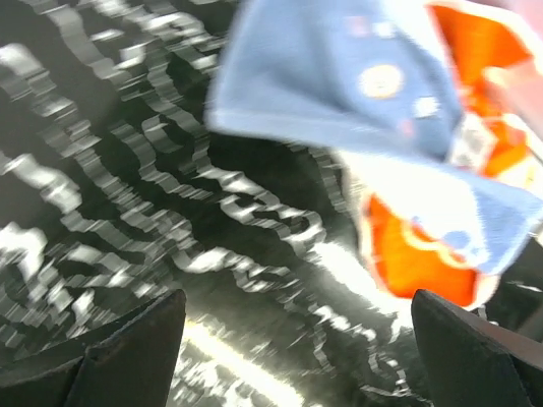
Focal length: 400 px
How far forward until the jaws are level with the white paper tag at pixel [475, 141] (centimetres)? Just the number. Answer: 14.6
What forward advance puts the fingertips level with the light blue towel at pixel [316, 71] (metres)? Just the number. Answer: 0.169
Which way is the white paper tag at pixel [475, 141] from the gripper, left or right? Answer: right
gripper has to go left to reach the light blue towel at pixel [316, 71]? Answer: No
